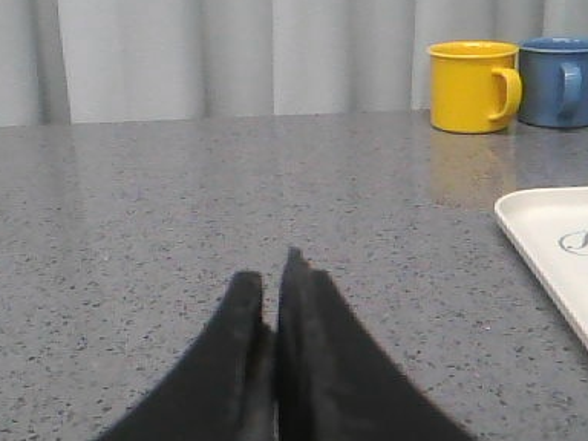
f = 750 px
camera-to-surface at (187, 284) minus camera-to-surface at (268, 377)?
by 28.5 cm

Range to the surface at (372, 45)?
I'd say 71.8 cm.

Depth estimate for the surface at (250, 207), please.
About 49.0 cm.

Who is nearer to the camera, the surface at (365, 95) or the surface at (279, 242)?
The surface at (279, 242), I think.

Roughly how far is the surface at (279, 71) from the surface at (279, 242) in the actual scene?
My estimate is 31.8 cm.

